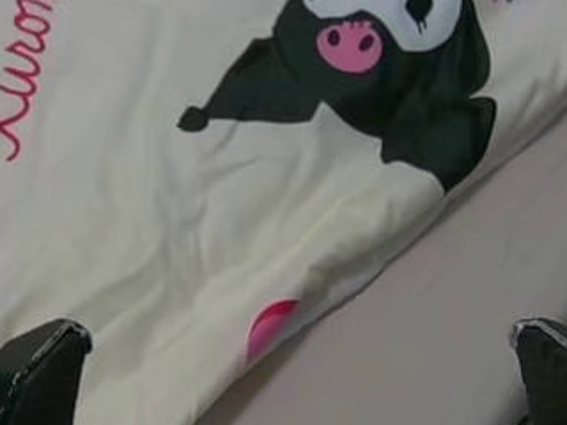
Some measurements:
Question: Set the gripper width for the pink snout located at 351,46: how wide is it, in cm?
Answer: Roughly 3.9 centimetres

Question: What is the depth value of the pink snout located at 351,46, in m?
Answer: Roughly 0.444 metres

